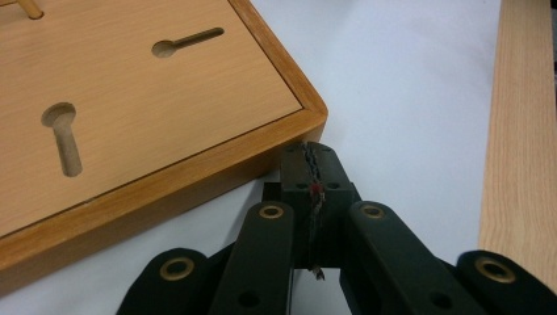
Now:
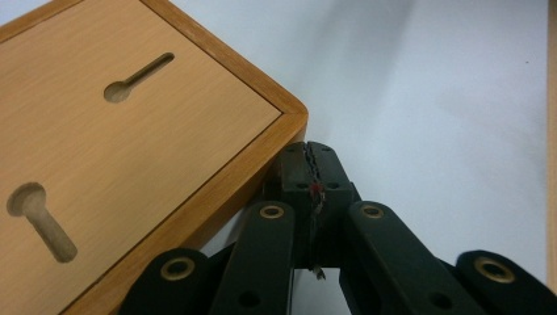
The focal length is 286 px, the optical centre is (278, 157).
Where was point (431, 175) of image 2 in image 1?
[400, 73]
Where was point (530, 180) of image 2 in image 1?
[479, 81]
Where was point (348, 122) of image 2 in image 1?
[334, 35]
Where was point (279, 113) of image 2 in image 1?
moved
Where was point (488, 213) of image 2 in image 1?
[444, 101]
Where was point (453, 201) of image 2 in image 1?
[417, 92]
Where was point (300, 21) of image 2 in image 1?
out of view
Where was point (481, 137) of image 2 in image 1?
[443, 50]
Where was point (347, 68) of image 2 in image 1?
out of view
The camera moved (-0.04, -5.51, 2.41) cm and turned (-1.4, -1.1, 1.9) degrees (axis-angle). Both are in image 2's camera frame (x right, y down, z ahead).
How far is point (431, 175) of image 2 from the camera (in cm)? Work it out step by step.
In image 1: (400, 73)
Lens distortion: small
With the camera's turn undone = (400, 73) rotated by (1.4, 1.1, -1.9) degrees = (404, 60)
Shift in y = 60 - 175 = -115 px
Pixels from centre = 60 - 157 = -97 px
Depth = (focal length * move down - pixels from centre * move ahead) / shift = (286 * (-5.51) - (-97) * 2.41) / (-115) = (-1575.86 - (-233.77)) / (-115) = -1342.09 / (-115) = 11.7 cm
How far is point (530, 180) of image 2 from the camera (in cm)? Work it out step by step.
In image 1: (479, 81)
Lens distortion: small
With the camera's turn undone = (479, 81) rotated by (1.4, 1.1, -1.9) degrees = (486, 65)
Shift in y = 65 - 180 = -115 px
Pixels from centre = 65 - 157 = -92 px
Depth = (focal length * move down - pixels from centre * move ahead) / shift = (286 * (-5.51) - (-92) * 2.41) / (-115) = (-1575.86 - (-221.72)) / (-115) = -1354.14 / (-115) = 11.8 cm
